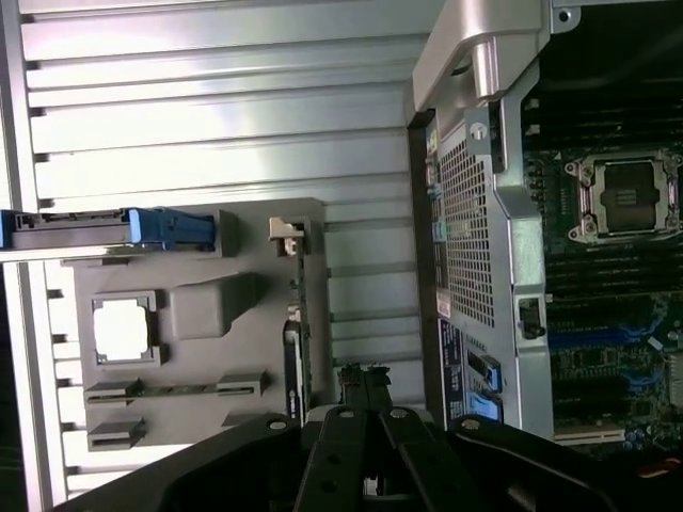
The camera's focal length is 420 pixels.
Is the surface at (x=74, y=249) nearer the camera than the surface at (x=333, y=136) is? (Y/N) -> Y
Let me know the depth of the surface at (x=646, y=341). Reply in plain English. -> Around 356 mm.
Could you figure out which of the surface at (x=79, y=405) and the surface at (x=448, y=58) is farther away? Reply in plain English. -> I think the surface at (x=79, y=405).
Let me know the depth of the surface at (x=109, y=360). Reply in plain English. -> 350 mm, roughly.
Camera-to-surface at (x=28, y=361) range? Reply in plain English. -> Roughly 368 mm from the viewpoint.
